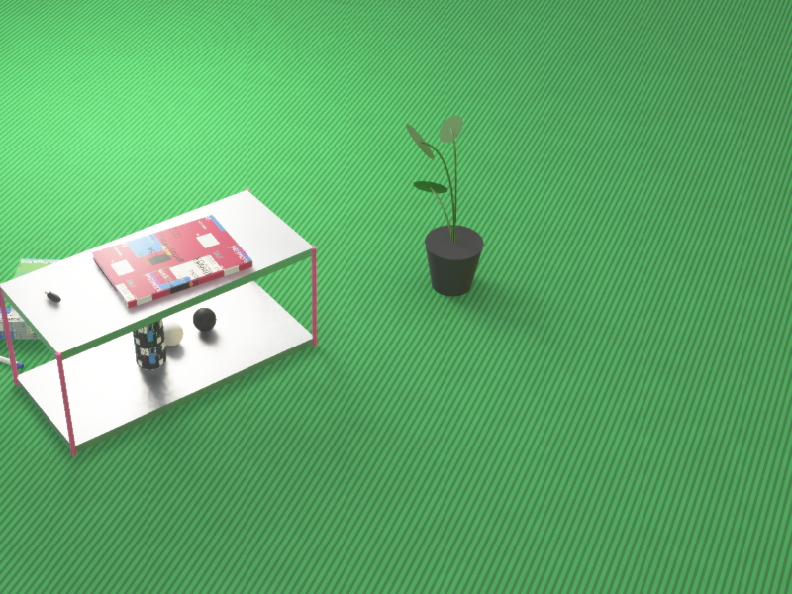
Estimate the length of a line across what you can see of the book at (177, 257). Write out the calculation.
Real size ≈ 22.4 cm
Edge pixels: (108, 280), (233, 239)
Size in pixels = √((233 − 108)² + (280 − 239)²) = 132 px
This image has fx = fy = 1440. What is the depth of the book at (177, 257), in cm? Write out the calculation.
Distance from the camera = focal length × real size / size in pixels = 1440 × 22.4 / 132 = 244.4 cm
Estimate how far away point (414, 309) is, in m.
2.660
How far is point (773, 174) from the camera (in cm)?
304.7
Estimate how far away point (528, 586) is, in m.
2.154
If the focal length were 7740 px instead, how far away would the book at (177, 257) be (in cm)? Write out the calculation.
Distance from the camera = focal length × real size / size in pixels = 7740 × 22.4 / 132 = 1313.5 cm
